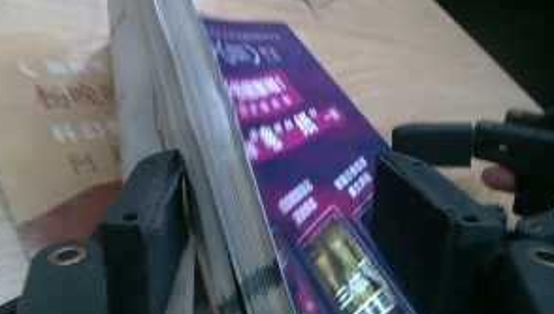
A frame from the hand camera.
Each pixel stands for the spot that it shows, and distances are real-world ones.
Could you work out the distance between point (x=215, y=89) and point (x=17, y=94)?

8.2 centimeters

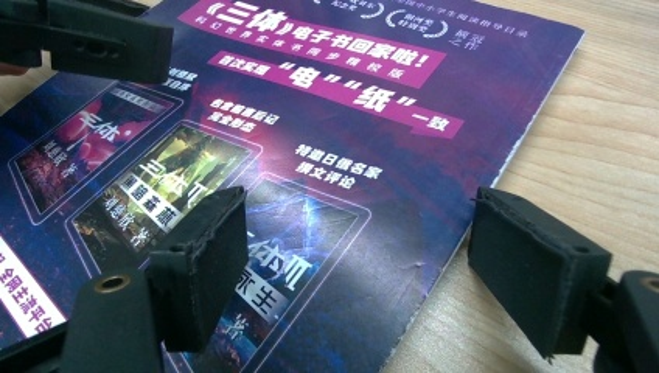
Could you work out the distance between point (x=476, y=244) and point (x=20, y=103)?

19.8 centimeters

